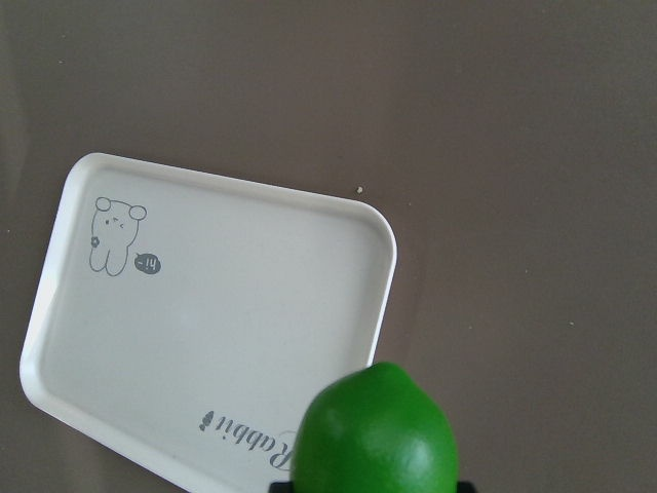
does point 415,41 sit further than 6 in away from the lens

Yes

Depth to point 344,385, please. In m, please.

About 0.136 m.

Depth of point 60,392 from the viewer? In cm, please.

It's 40.6 cm away.

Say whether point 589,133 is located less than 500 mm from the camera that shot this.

Yes

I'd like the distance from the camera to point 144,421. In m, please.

About 0.366 m.

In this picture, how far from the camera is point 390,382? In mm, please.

About 134 mm.

